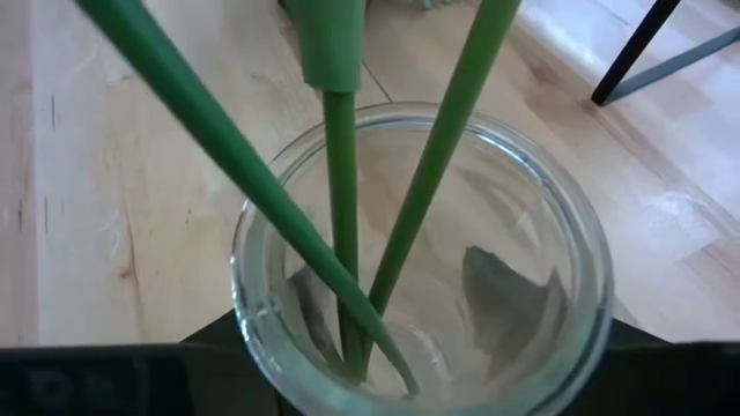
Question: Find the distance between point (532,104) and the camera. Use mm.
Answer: 272 mm

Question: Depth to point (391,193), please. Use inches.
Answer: 8.9 in

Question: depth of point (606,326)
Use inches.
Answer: 2.4 in

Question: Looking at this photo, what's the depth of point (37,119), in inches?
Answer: 9.9 in

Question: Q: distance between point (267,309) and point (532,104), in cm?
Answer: 26.2 cm

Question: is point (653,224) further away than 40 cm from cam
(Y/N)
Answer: N

